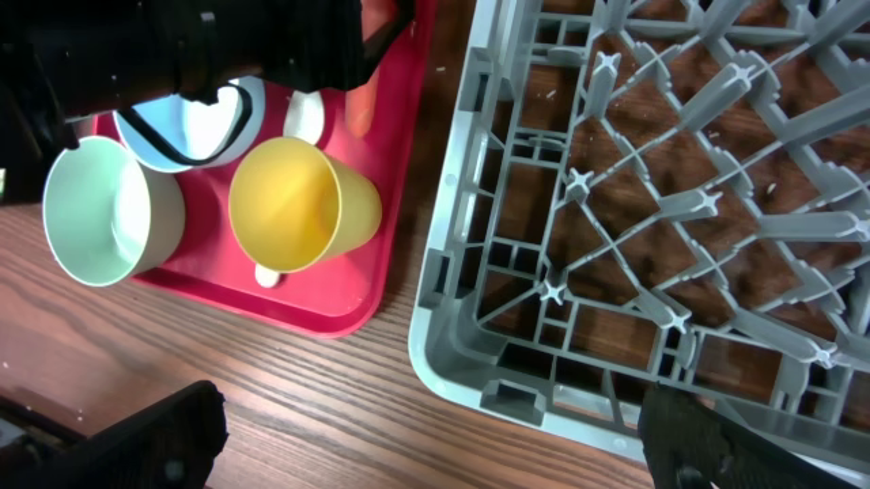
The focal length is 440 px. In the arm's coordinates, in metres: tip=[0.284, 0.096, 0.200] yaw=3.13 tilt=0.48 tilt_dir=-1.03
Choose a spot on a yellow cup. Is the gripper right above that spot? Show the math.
Yellow cup: at (303, 201)
Where the gripper would land: (514, 290)
Gap right in the image ~ -0.144 m
Gap up in the image ~ 0.058 m
Image right, in the arm's axes = (cos(yaw), sin(yaw)) = (cos(3.13), sin(3.13)) = (-1.000, 0.012)
Image up, in the arm's axes = (-sin(yaw), cos(yaw)) = (-0.012, -1.000)
Move = gap right * image right + gap up * image up = -0.144 * (-1.000, 0.012) + 0.058 * (-0.012, -1.000) = (0.143, -0.060) m
Goal = tip + move = (0.284, 0.096) + (0.143, -0.060) = (0.427, 0.036) m
Distance to move = sqrt(0.143**2 + (-0.060)**2) = 0.155 m
Lined up (within 0.02 m)? 0.155 >= 0.02, so no
